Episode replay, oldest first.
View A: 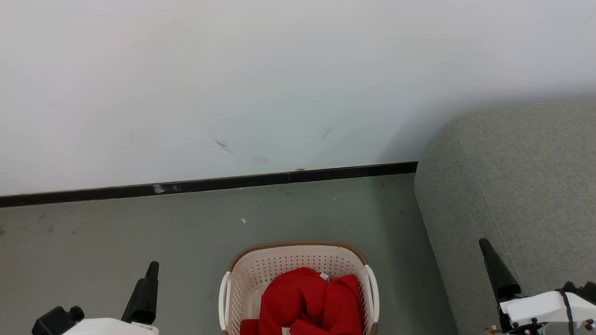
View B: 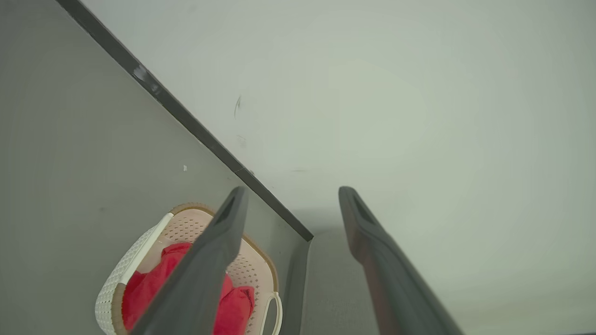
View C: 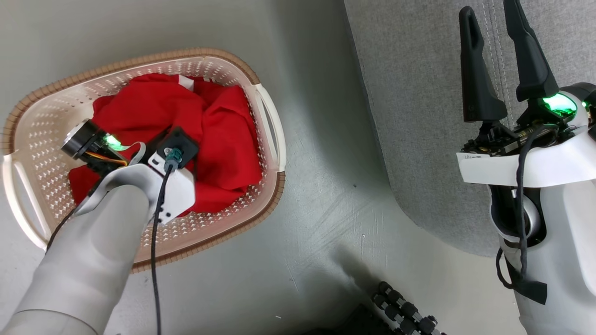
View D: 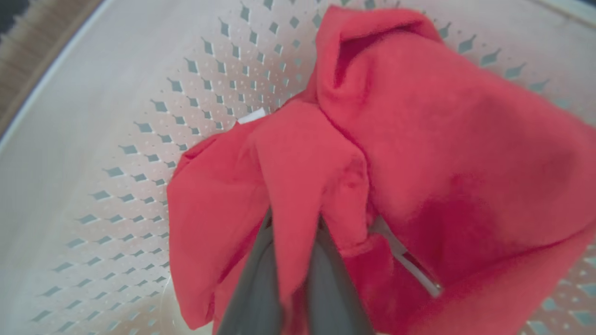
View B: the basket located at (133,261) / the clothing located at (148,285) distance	10 cm
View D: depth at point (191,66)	11 cm
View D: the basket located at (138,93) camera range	10 cm
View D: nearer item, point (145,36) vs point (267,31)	point (145,36)
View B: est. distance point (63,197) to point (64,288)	14 cm
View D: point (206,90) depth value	13 cm
